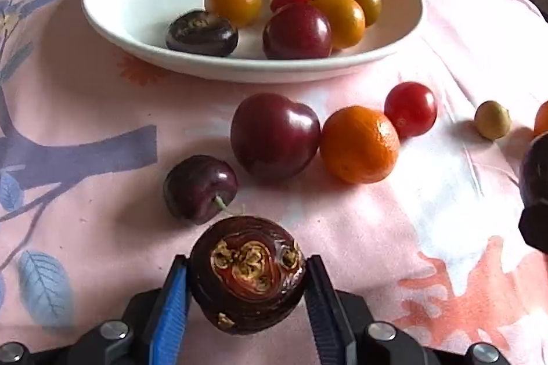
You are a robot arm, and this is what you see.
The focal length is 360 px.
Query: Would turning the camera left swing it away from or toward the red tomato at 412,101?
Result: Away from.
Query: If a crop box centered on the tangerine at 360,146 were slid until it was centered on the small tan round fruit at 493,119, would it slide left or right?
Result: Right.
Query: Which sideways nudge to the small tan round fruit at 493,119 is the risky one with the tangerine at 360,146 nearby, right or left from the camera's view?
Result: Left.
